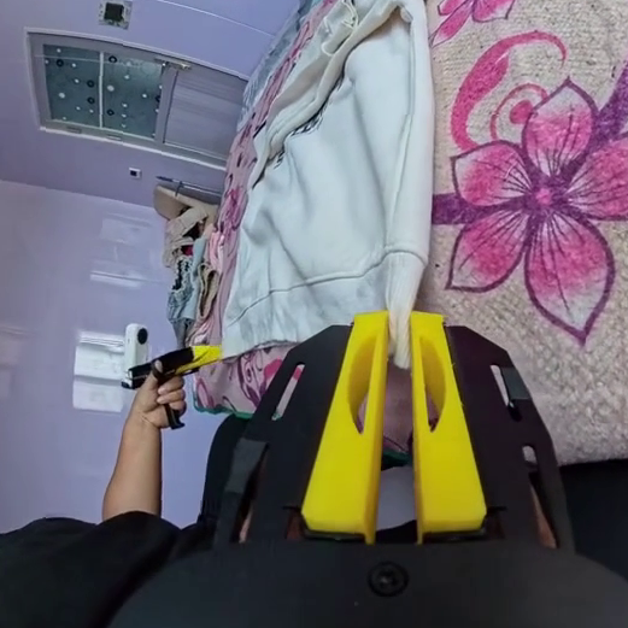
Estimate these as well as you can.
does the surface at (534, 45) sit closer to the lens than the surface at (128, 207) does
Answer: yes
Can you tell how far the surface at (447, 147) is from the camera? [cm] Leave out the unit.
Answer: 18.6
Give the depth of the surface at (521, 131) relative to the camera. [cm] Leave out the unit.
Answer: 13.9
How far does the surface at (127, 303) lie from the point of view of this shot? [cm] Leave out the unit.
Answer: 258.0
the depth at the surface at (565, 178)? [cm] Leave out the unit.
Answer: 11.7
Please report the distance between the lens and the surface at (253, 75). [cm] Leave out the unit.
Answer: 137.6
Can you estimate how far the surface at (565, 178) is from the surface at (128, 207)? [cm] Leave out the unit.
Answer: 323.8
